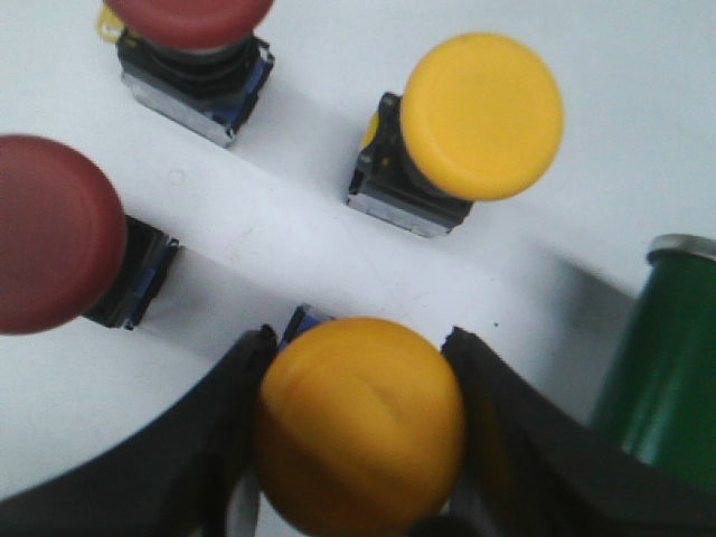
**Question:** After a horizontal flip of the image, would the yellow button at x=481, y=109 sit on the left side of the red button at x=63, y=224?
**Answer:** yes

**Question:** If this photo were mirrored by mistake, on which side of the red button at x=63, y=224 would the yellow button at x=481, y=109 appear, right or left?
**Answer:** left

